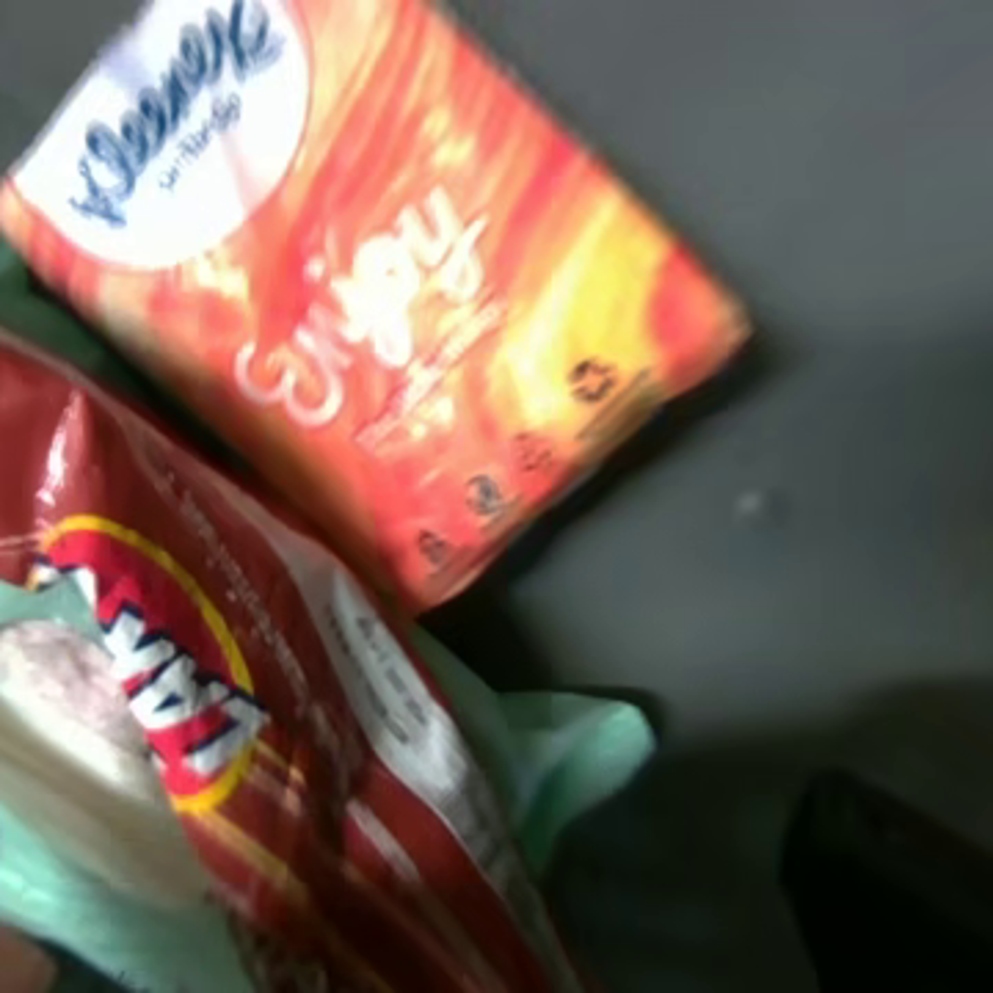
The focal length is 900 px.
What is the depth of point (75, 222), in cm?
10.2
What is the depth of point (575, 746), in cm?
11.9
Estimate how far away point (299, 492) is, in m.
0.11
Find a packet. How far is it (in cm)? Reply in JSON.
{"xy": [304, 197], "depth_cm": 10.0}
